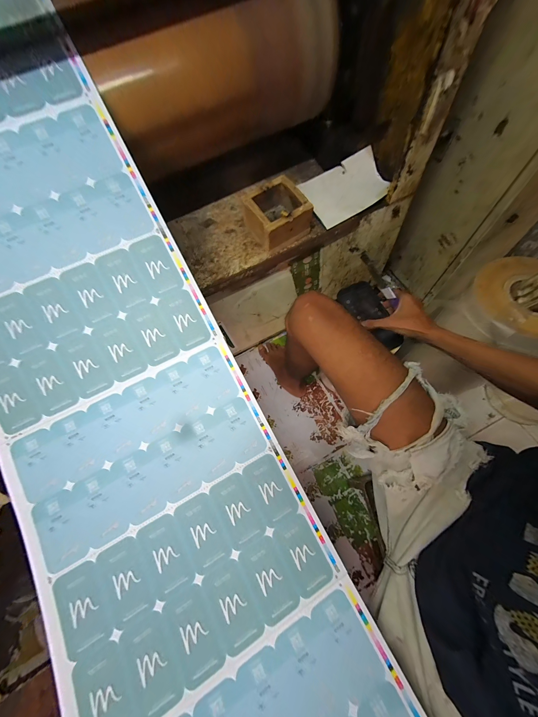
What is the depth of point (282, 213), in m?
0.532
